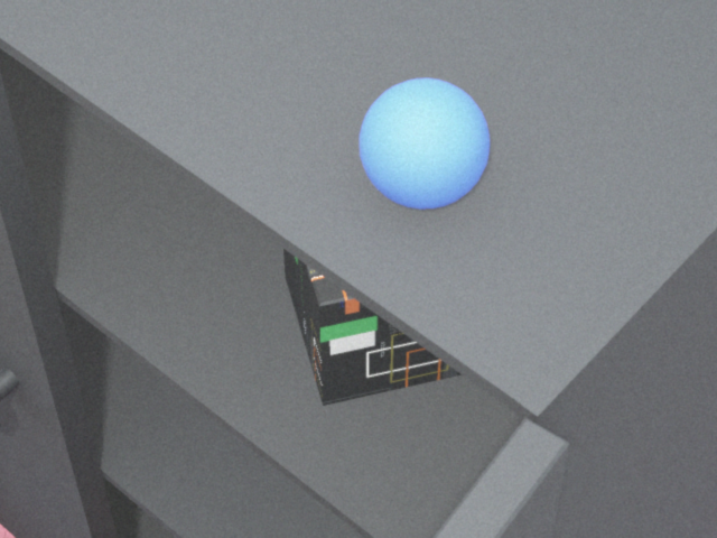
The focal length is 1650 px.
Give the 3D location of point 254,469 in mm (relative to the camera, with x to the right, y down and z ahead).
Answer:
(-48, 92, 760)

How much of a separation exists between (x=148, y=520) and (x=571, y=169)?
47.4 centimetres

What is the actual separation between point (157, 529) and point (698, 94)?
0.482 meters

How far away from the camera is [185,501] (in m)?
0.750

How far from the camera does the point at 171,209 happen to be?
2.202 ft

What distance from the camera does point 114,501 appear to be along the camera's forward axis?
0.910 metres

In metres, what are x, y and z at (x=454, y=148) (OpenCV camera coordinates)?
(0.027, -0.034, 0.462)

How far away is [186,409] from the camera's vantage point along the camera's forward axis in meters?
0.780

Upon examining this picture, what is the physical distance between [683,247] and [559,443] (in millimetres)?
77

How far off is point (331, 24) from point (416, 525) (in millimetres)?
180

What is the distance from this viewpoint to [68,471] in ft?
2.434

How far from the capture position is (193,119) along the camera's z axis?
1.675ft

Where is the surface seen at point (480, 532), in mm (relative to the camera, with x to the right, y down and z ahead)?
(31, 68, 424)

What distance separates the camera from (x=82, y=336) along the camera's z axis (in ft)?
2.641

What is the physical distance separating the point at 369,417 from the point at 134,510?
331 mm

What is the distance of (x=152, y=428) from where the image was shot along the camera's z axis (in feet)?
2.537

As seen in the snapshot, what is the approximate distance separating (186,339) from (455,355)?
7.81 inches

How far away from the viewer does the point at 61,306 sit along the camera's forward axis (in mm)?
816
